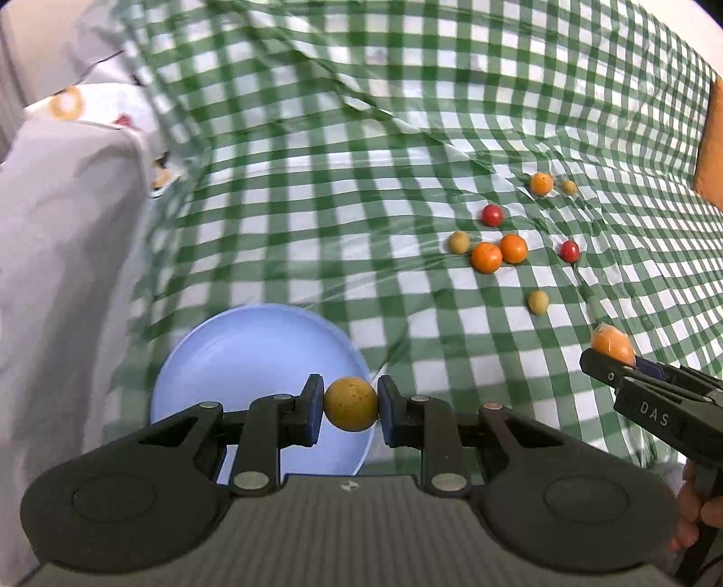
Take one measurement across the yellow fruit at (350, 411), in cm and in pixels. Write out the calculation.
Physical size ≈ 2.2 cm
Edge pixels: (350, 376), (350, 431)
Size in pixels = 431 − 376 = 55 px
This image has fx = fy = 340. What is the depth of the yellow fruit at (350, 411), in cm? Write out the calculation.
Distance = focal length × physical size ÷ size in pixels = 340 × 2.2 ÷ 55 = 13.6 cm
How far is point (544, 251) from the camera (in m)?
0.40
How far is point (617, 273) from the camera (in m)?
0.39
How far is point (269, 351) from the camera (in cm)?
30.9
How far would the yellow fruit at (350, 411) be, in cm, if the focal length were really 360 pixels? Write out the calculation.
Distance = focal length × physical size ÷ size in pixels = 360 × 2.2 ÷ 55 = 14.4 cm
